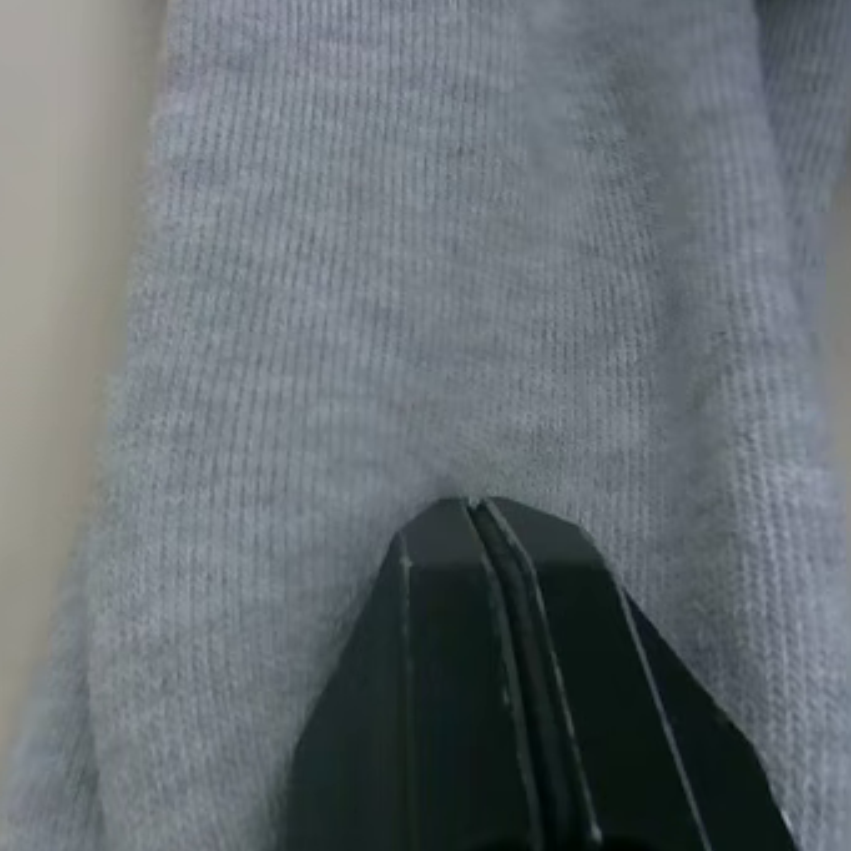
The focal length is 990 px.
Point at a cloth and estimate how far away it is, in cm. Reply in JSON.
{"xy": [497, 145], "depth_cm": 10.5}
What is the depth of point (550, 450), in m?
0.10
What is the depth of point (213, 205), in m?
0.09
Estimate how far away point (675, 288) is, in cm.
10.1
